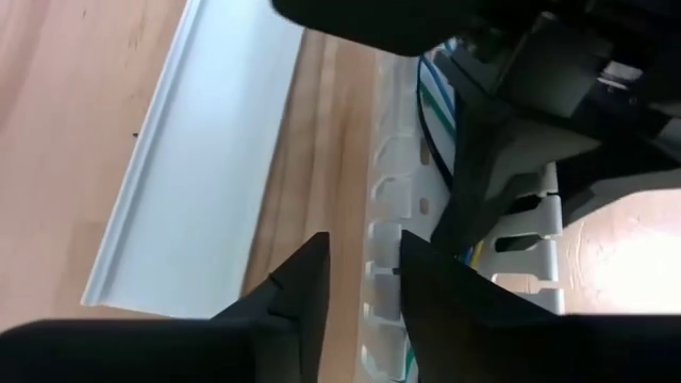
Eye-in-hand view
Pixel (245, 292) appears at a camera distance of 12.9 cm.
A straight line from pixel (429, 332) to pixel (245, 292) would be 7.7 cm long.
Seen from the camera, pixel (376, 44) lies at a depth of 7.7 cm.
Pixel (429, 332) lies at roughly 7.7 cm from the camera.
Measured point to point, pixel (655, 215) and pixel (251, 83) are 19.9 cm apart.
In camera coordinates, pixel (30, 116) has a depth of 13.1 cm.
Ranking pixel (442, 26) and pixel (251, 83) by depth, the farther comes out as pixel (251, 83).
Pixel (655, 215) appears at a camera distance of 16.4 cm.
